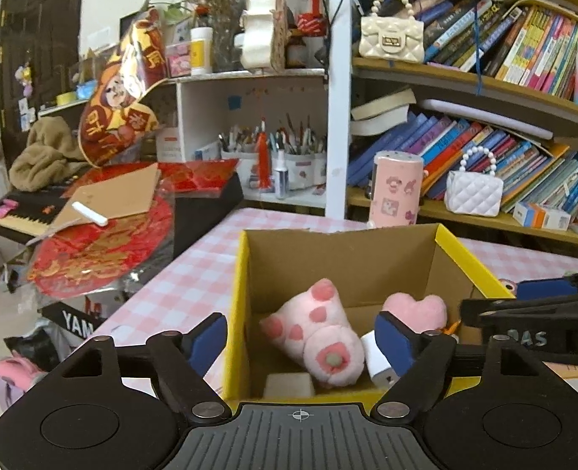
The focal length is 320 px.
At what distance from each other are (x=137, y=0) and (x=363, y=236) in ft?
3.93

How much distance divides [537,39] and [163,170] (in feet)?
3.02

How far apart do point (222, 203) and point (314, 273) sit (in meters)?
0.36

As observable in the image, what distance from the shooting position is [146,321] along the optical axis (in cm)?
36.5

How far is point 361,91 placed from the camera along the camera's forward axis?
2.052 feet

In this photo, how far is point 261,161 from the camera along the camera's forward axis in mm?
624

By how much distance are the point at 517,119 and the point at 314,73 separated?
1.547 ft

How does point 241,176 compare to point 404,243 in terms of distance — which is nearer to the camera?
point 404,243

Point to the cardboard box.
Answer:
[254,288]

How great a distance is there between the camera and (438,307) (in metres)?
0.30

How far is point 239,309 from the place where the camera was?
0.23m

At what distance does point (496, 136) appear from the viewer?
21.41 inches

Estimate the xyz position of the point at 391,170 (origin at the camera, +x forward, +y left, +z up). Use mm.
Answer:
(464, -158, 100)

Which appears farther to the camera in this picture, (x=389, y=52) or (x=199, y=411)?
(x=389, y=52)

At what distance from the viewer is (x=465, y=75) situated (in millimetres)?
460

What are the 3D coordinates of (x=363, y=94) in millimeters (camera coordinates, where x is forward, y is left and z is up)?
(626, -160, 308)

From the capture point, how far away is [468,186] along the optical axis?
0.55 metres
